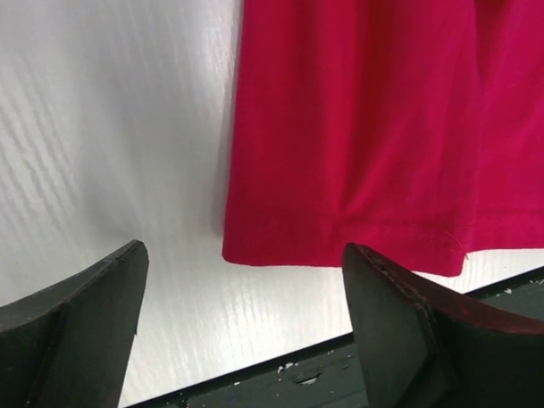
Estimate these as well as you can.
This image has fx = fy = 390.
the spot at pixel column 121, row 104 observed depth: 13.1 centimetres
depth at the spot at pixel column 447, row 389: 7.2 centimetres
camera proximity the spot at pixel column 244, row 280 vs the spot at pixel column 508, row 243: The spot at pixel column 244, row 280
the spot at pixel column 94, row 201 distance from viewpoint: 14.2 centimetres
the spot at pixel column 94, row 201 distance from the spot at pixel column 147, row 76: 5.0 centimetres
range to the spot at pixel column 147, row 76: 13.0 centimetres
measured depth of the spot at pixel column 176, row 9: 12.4 centimetres
